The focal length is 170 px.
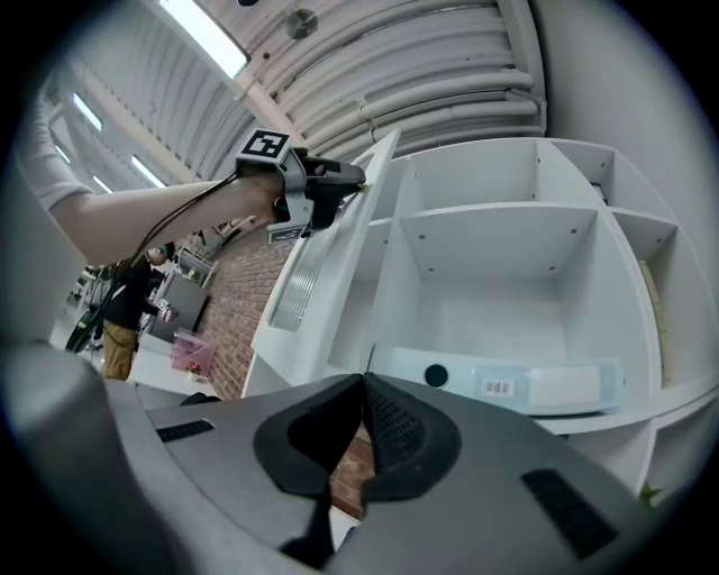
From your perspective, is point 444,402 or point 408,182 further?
point 408,182

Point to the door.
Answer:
(338, 258)

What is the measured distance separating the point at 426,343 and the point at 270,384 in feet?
1.458

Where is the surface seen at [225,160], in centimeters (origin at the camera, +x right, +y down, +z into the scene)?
(-186.7, -168.8, 160.0)

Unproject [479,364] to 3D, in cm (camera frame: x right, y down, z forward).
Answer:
(13.5, 9.3, 16.4)

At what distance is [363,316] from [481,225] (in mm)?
435

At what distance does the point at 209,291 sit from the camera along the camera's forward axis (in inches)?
82.19

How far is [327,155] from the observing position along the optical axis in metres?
1.138

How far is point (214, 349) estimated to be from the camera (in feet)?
3.968

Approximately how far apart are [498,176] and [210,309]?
2812 millimetres

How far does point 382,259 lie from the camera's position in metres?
0.495

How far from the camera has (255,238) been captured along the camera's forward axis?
6.399 ft

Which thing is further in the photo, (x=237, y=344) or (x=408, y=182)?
(x=237, y=344)

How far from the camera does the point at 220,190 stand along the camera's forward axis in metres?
0.177

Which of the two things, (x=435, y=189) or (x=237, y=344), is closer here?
(x=435, y=189)

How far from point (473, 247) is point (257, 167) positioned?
1.465ft

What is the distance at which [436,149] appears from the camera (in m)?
0.440

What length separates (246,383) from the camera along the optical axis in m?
0.341
